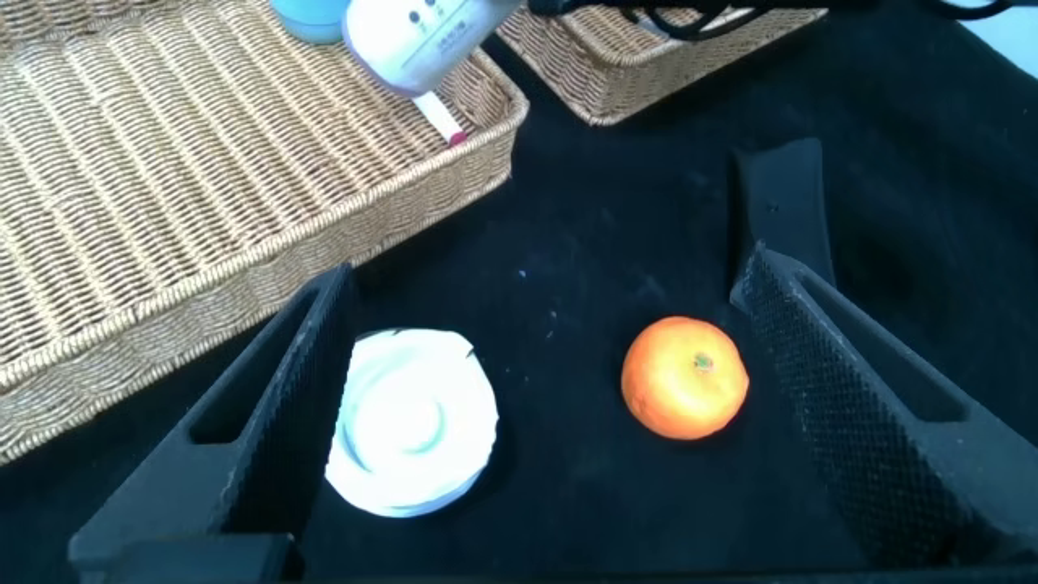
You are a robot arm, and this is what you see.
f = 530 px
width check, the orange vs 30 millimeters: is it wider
yes
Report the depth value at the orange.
305 millimeters
